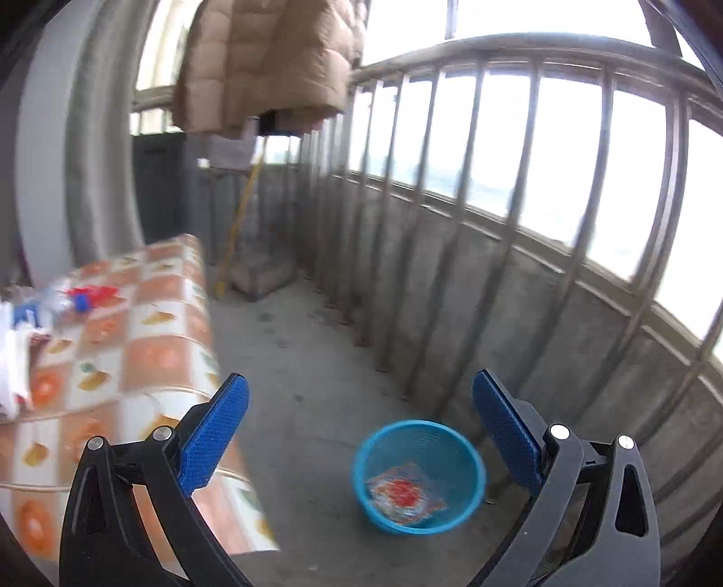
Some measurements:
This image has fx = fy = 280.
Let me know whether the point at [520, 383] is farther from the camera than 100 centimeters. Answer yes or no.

No.

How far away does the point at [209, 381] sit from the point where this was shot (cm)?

About 28.2 centimeters.

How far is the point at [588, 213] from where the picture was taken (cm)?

About 32.2 centimeters.

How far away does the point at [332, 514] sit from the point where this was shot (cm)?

About 50.6 centimeters.

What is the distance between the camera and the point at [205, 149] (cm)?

About 108.9 centimeters.

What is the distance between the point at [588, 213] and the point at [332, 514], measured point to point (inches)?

About 31.4 inches.

